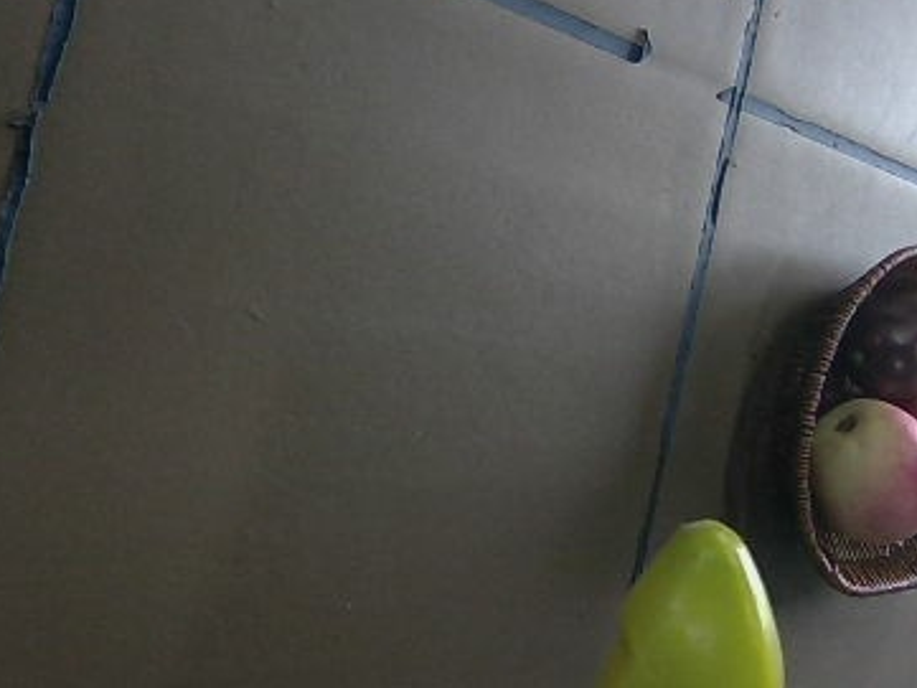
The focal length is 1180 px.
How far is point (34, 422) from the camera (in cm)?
41.7
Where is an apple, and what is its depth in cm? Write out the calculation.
Position in the image: (875, 460)
Endpoints: (878, 402), (878, 542)
Apparent size = 542 − 402 = 140 px
Physical size ≈ 8.2 cm
Depth = focal length × physical size / apparent size = 1180 × 8.2 / 140 = 69.1 cm
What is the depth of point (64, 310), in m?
0.420
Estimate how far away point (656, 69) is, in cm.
62.9
